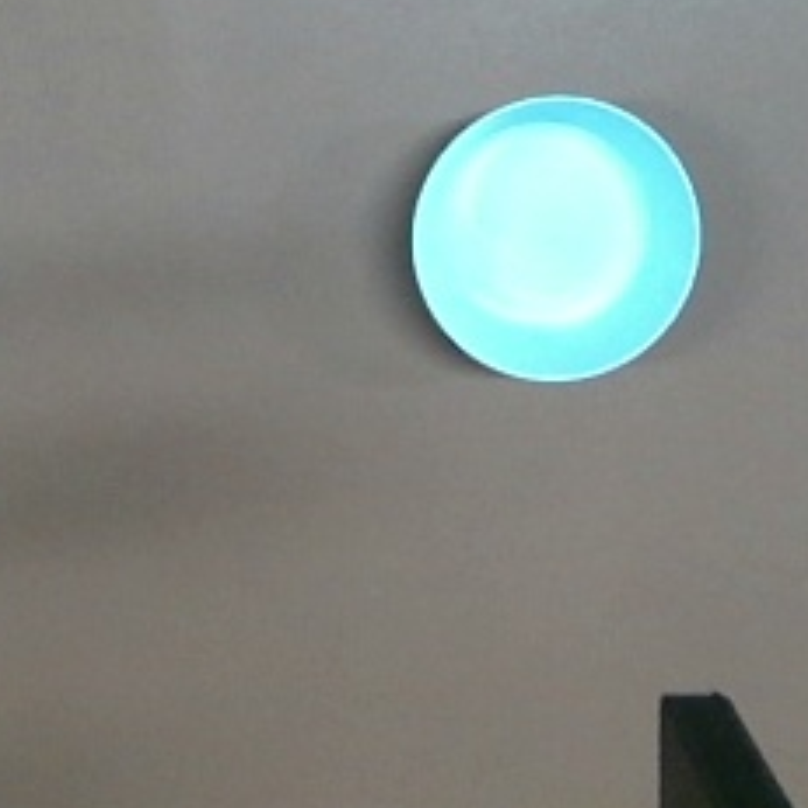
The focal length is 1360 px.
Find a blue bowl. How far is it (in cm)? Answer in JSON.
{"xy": [557, 222], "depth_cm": 60.2}
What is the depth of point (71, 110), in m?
0.60
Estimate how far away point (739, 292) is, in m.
0.61
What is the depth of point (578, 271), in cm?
60.4
